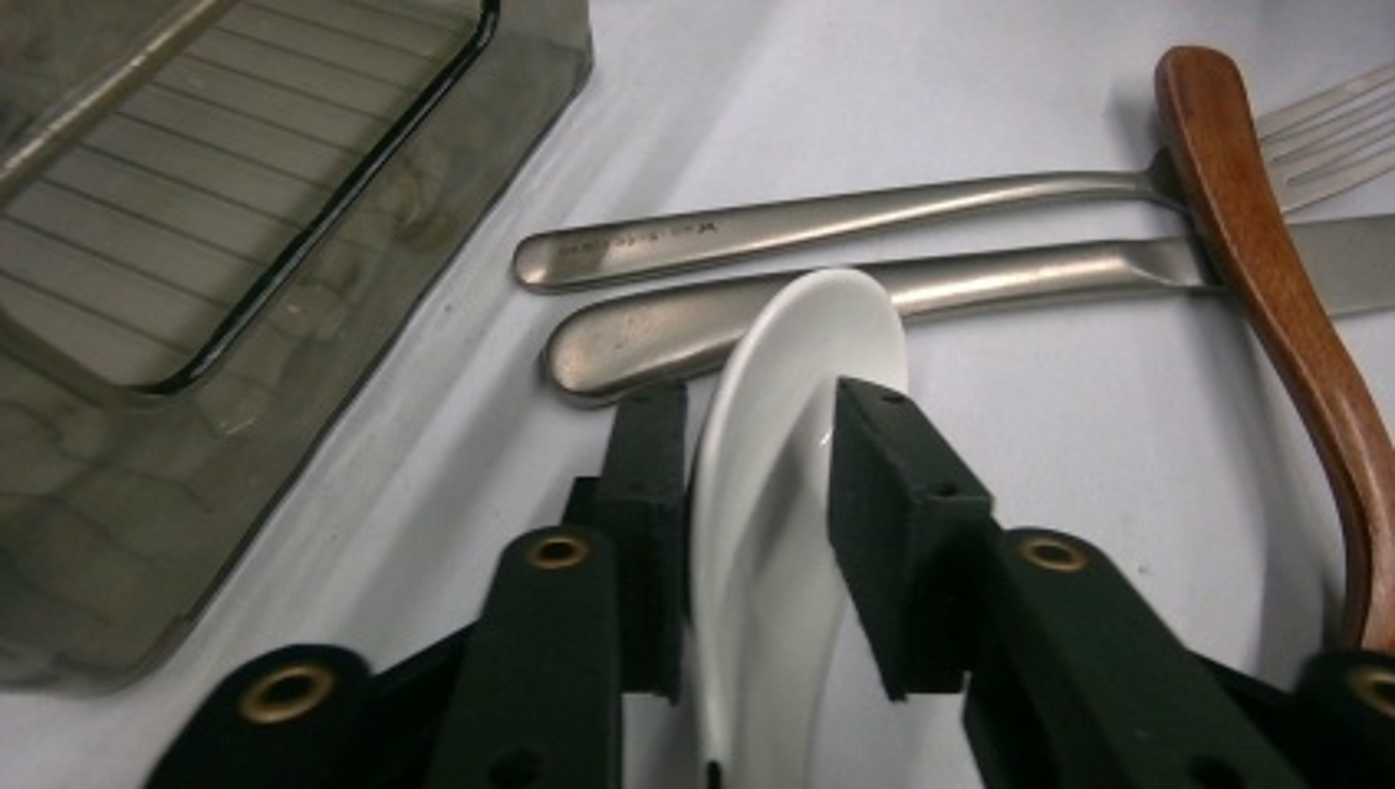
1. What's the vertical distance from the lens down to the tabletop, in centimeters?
11.1
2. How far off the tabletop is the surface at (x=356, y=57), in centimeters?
0.0
